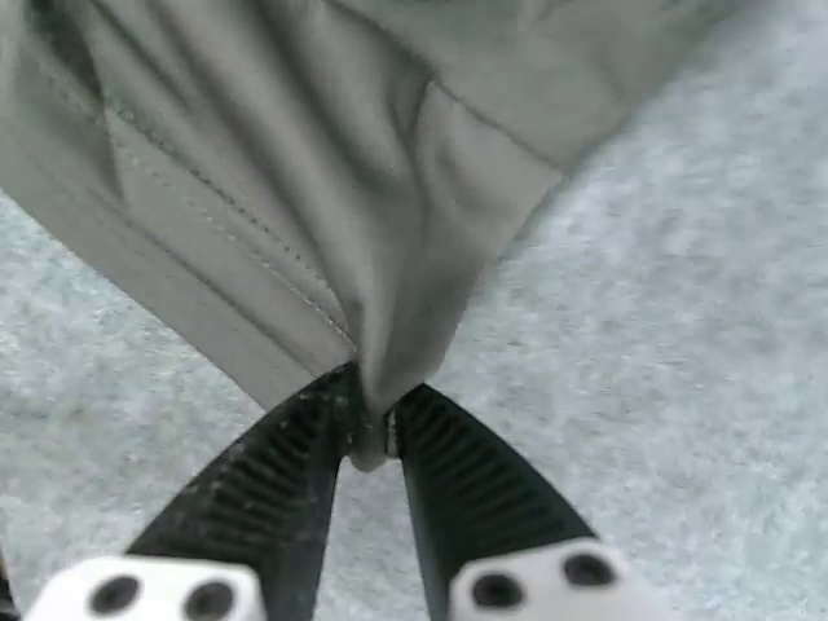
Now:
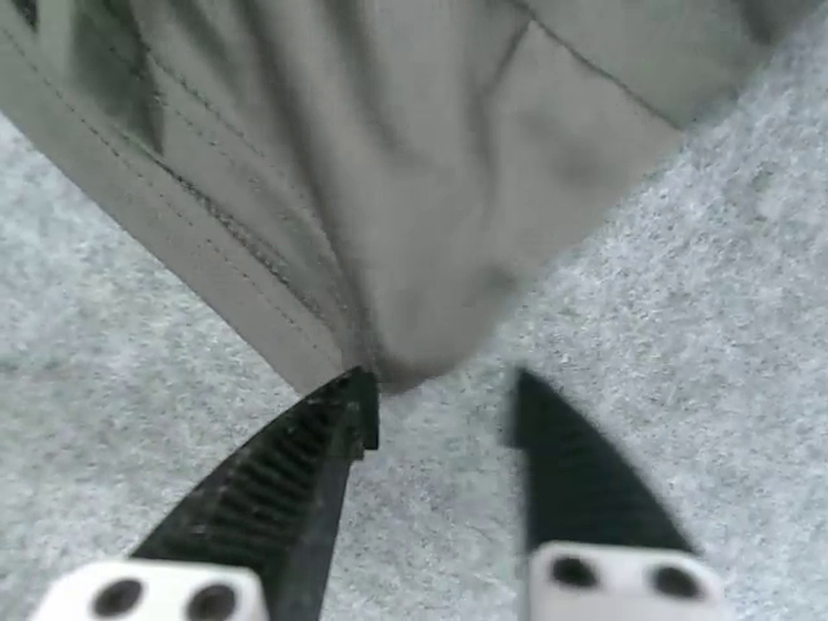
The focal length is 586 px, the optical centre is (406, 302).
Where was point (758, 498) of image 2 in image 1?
[708, 496]
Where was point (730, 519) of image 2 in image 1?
[685, 516]
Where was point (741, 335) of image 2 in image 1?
[672, 355]
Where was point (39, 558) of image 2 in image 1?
hidden
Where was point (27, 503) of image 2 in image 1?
[59, 531]
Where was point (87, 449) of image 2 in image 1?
[108, 482]
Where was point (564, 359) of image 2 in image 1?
[516, 383]
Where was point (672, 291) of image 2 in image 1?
[605, 321]
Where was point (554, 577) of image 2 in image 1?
on the gripper
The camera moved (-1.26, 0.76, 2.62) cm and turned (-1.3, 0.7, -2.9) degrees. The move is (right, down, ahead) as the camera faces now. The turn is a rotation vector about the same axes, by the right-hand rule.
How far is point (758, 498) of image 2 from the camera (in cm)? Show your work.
Same point in image 1: (708, 496)
Lens distortion: small
Without the rotation = (708, 496) rotated by (1.3, -0.7, 2.9) degrees = (687, 495)
Parallax in x = 687 - 758 = -71 px
Pixels from centre = 687 - 406 = 281 px
Depth = (focal length * move right - pixels from centre * move ahead) / parallax = (586 * (-1.26) - 281 * 2.62) / (-71) = (-738.36 - 736.22) / (-71) = -1474.58 / (-71) = 20.8 cm
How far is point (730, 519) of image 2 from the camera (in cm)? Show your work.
Same point in image 1: (685, 516)
Lens distortion: small
Without the rotation = (685, 516) rotated by (1.3, -0.7, 2.9) degrees = (663, 513)
Parallax in x = 663 - 730 = -67 px
Pixels from centre = 663 - 406 = 257 px
Depth = (focal length * move right - pixels from centre * move ahead) / parallax = (586 * (-1.26) - 257 * 2.62) / (-67) = (-738.36 - 673.34) / (-67) = -1411.7 / (-67) = 21.1 cm
